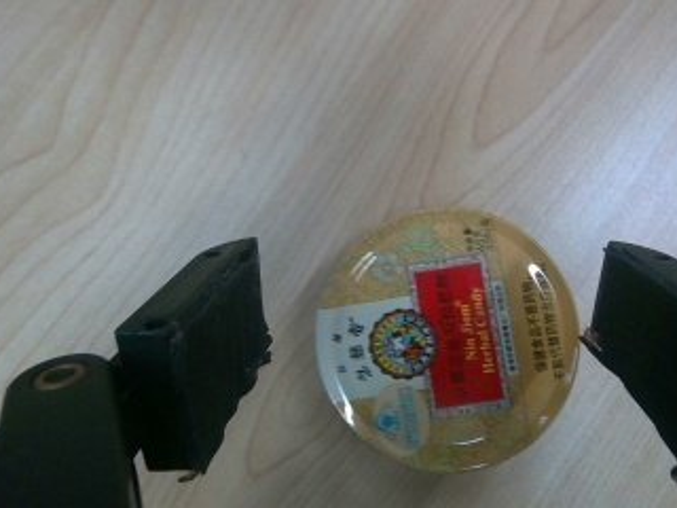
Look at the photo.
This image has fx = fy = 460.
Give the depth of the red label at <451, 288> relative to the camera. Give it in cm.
About 12.1 cm.
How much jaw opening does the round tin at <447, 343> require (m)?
About 0.068 m.
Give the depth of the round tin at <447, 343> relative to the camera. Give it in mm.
About 120 mm.
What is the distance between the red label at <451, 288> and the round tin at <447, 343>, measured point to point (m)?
About 0.014 m.
